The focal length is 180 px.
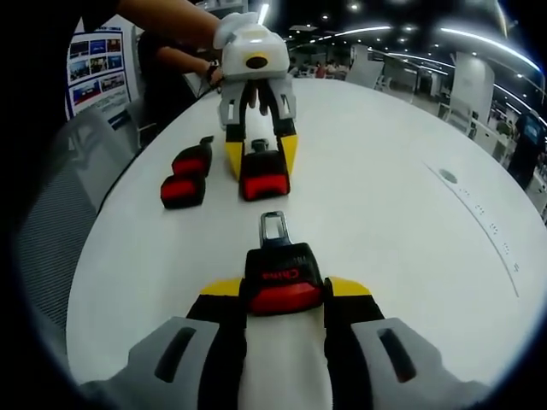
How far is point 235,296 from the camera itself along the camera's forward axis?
81 millimetres

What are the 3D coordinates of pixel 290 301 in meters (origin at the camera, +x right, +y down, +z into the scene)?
(0.006, 0.060, 0.096)

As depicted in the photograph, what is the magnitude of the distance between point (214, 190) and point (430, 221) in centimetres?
27.3

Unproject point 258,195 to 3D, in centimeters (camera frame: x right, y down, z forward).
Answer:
(-2.3, -0.6, 19.1)

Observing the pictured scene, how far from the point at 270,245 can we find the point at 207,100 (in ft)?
3.06

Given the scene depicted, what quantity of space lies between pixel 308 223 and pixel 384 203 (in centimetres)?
9.9

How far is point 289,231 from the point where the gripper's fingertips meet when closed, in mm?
54

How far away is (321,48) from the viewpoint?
12.532 ft

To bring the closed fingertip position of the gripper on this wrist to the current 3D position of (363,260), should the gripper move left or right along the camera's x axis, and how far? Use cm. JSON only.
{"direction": "right", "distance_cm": 6.8}

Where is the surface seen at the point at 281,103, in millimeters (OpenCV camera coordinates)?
(2, -121, 202)

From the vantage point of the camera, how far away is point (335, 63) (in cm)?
392.1

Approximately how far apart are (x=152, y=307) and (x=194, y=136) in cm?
38.0

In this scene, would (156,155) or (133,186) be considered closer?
(133,186)

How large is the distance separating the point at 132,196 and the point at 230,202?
0.18m

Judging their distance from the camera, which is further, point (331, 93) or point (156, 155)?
point (331, 93)

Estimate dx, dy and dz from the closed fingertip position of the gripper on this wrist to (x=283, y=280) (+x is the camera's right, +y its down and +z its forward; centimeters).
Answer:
(-0.2, -1.4, -2.4)

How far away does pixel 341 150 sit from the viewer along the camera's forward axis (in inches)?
11.32

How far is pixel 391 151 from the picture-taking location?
0.964 feet

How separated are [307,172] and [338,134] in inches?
6.62

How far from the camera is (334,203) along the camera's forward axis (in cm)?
19.2

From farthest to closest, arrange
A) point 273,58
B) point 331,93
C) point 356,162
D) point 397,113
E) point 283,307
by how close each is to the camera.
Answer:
point 331,93
point 397,113
point 356,162
point 273,58
point 283,307

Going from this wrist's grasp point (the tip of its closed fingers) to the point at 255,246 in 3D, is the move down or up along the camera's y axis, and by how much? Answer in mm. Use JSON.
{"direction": "up", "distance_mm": 22}

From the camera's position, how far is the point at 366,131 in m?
0.36

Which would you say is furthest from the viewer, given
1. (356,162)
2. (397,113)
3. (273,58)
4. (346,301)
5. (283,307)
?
(397,113)

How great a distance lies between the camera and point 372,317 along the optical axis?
59 millimetres

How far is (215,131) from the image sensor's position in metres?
0.39

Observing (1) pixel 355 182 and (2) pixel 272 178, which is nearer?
(2) pixel 272 178
